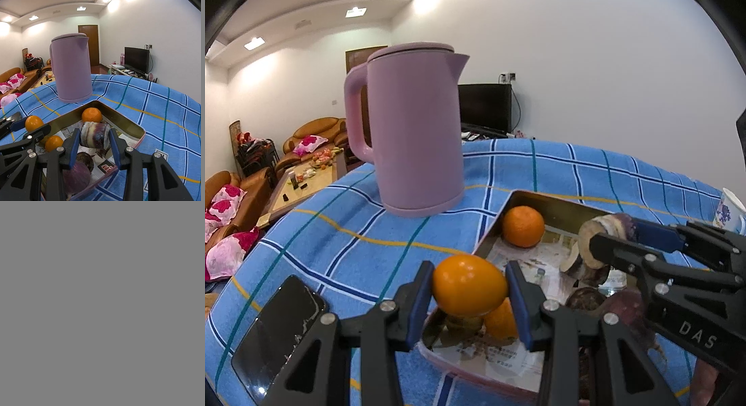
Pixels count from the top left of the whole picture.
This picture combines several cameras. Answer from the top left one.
### What distance separates the orange at [92, 115] from the camera, in metres? Leave out the unit.
0.209

### Along the viewing direction, how far away is the purple-and-white cut root chunk at [95, 136], in metres? Leave out the unit.
0.104

### Which is closest to the camera between the tray at [125, 122] and the surface at [71, 126]?
tray at [125, 122]

### For this image, determine the depth of the surface at [64, 72]. [metres] Leave out the unit.
0.267

